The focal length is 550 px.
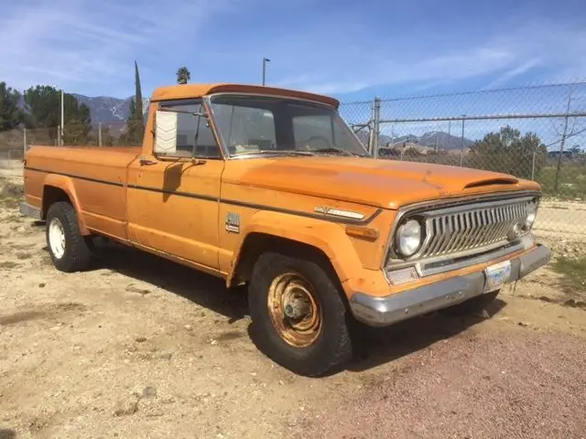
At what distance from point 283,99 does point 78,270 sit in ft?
10.8

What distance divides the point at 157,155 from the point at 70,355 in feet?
5.86

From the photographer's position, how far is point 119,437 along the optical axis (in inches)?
116

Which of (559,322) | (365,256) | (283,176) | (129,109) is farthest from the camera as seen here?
(129,109)

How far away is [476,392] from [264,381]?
1356mm

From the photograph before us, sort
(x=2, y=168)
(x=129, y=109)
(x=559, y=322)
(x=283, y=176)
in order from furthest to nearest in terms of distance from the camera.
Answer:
(x=129, y=109), (x=2, y=168), (x=559, y=322), (x=283, y=176)

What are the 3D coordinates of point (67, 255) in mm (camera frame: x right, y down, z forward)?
(-2558, 410, 6219)

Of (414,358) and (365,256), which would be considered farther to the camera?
(414,358)

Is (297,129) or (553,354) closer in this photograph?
(553,354)

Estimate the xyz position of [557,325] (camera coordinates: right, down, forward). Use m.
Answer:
(2.28, 0.91, 4.74)

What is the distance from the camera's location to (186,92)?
4.72 m

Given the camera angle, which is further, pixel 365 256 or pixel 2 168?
pixel 2 168

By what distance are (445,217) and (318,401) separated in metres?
1.38

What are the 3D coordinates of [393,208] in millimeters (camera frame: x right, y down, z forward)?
(560, -64, 3062)

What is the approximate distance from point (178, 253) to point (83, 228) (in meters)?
1.86

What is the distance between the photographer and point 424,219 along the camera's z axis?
3.28 m

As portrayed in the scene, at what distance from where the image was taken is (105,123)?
20.3 m

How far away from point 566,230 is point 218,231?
7.31 meters

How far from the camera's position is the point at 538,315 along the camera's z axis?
4.98 meters

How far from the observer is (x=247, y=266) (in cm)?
407

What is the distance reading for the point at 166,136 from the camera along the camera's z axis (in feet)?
13.9

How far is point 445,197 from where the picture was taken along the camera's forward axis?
3332mm

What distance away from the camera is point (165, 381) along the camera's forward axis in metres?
3.60
